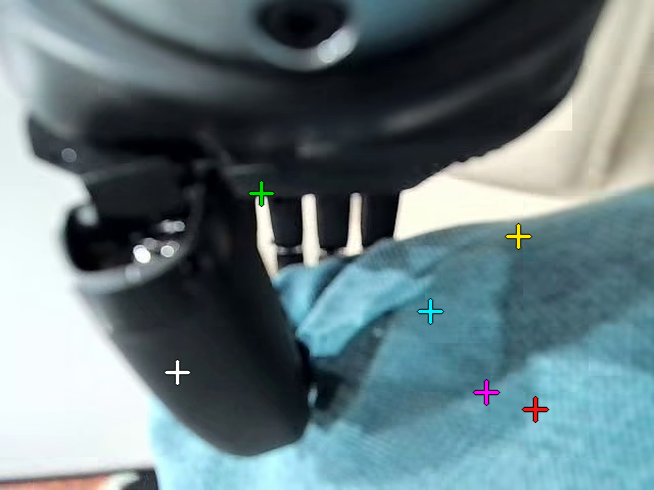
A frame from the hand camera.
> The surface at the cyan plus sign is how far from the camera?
9.0 centimeters
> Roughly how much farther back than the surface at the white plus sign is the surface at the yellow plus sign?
3.2 centimeters
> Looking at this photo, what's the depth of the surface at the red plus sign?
7.1 centimeters
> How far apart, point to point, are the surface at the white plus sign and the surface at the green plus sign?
4.0 centimeters
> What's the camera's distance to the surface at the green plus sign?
6.3 centimeters
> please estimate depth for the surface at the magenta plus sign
7.8 centimeters
